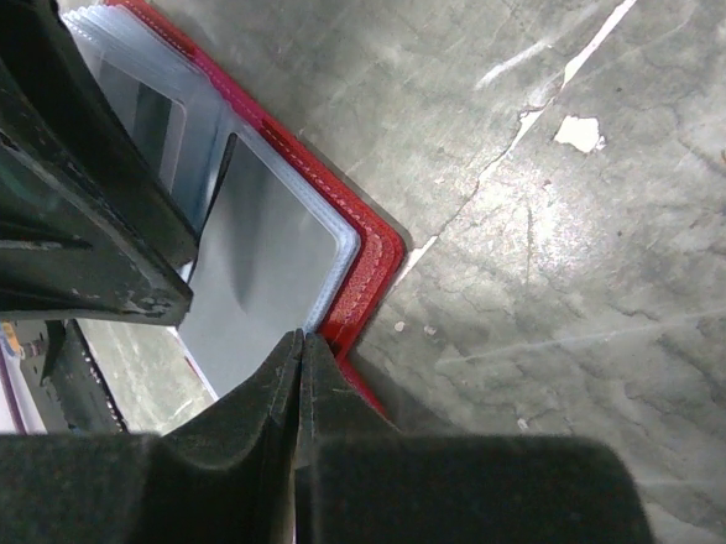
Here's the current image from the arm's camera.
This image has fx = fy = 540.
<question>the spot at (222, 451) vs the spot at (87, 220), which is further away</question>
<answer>the spot at (87, 220)</answer>
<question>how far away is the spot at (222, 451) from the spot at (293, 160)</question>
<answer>9.4 cm</answer>
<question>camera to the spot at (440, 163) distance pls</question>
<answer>11.9 cm</answer>
